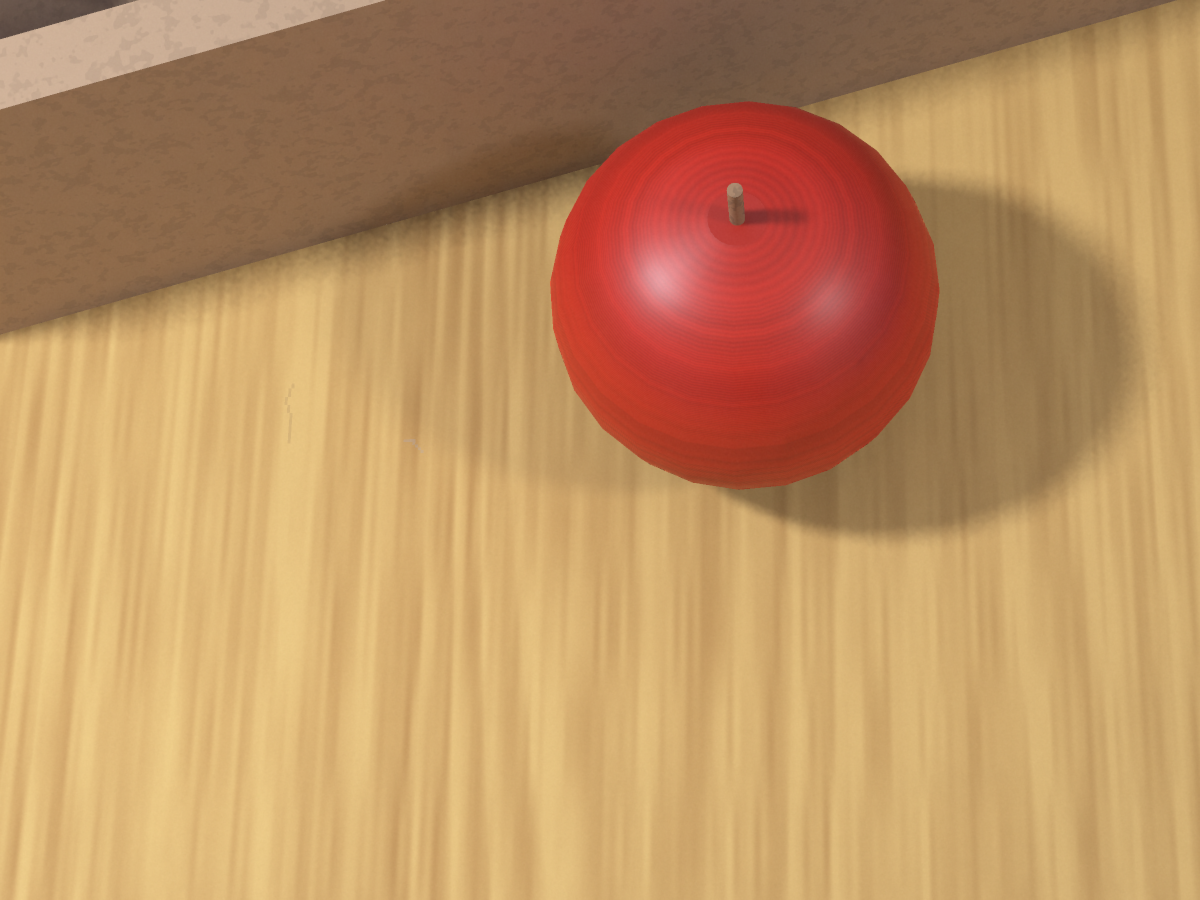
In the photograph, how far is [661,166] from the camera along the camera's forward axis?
380 mm

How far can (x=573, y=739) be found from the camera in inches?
16.04

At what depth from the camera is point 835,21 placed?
0.419m

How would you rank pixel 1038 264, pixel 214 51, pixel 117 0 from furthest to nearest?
1. pixel 117 0
2. pixel 1038 264
3. pixel 214 51

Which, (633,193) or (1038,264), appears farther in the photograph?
(1038,264)

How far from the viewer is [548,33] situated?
397 mm

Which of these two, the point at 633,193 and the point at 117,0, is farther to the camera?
the point at 117,0

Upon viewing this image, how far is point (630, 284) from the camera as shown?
374 mm

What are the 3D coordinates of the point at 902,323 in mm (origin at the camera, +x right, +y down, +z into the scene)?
(49, -21, 379)

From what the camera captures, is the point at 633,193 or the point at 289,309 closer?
the point at 633,193

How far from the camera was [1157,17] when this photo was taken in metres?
0.445

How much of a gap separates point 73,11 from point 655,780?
19.4 centimetres

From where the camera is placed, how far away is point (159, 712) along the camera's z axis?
416 millimetres

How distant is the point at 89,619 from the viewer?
0.423m

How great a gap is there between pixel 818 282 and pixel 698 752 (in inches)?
3.47

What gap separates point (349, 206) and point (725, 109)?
0.271 ft

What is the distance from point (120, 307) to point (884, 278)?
15.4cm

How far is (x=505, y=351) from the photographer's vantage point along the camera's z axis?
43.4 centimetres

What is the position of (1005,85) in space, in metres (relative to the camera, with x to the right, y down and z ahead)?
(0.077, -0.069, 0.443)

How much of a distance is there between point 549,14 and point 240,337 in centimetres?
9.2

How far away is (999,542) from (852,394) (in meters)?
0.053

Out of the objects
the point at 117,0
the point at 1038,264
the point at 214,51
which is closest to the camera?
the point at 214,51

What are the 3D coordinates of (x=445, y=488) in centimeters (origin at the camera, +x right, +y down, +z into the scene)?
(-2.8, 0.7, 42.6)
